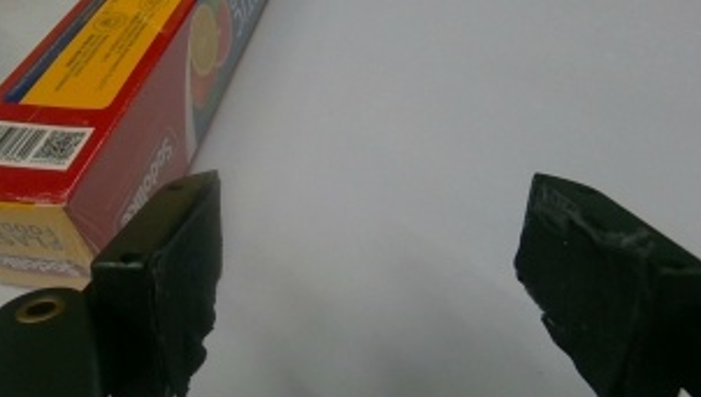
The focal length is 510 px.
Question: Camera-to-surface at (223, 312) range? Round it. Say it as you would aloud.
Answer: seventeen centimetres

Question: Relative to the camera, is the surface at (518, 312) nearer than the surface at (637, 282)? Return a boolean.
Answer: false

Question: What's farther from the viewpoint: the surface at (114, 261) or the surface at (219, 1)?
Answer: the surface at (219, 1)

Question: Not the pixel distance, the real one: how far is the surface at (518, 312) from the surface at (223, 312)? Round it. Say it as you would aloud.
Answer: ten centimetres

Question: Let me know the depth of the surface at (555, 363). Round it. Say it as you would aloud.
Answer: seventeen centimetres

